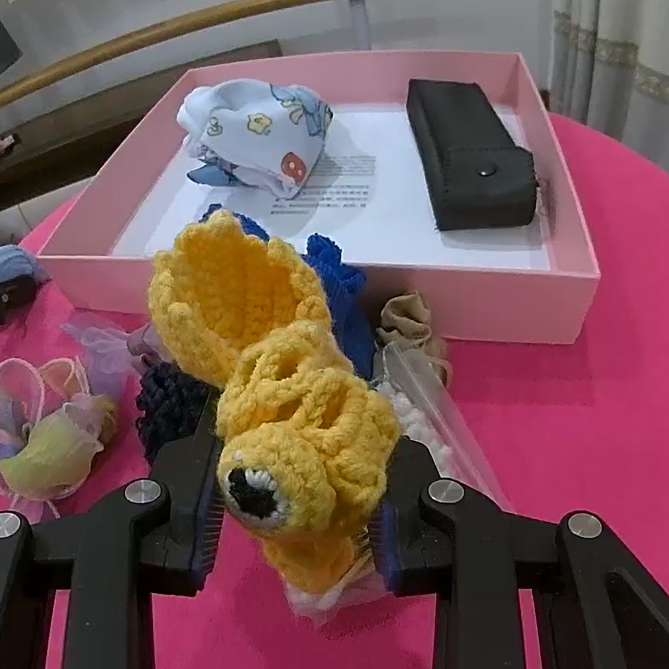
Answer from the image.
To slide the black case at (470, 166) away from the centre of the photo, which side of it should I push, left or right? left
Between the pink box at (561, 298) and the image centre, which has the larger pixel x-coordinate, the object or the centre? the object
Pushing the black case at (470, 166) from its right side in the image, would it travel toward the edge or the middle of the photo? the middle
